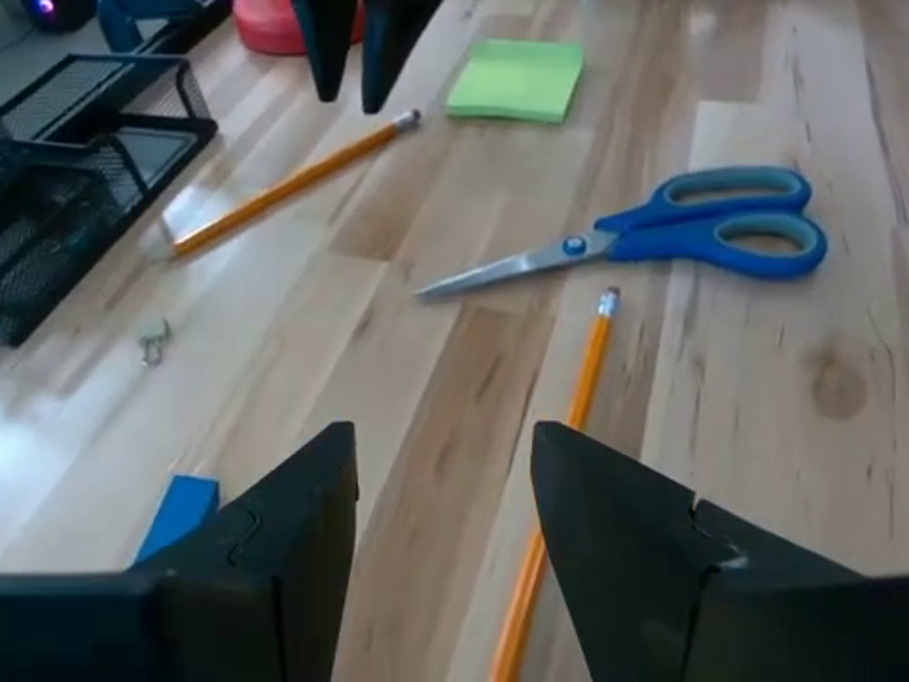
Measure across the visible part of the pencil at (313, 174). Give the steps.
Physical size ≈ 17.8 cm
Endpoints: (172, 255), (418, 114)
Apparent size = √((418 − 172)² + (255 − 114)²) = 284 px
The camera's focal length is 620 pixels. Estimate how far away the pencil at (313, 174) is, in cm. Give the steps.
Depth = focal length × physical size / apparent size = 620 × 17.8 / 284 = 38.9 cm
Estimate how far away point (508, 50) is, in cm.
42.0
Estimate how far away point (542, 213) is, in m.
0.32
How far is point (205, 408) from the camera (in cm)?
27.3
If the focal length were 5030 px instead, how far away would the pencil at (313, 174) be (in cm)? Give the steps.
Depth = focal length × physical size / apparent size = 5030 × 17.8 / 284 = 315.3 cm
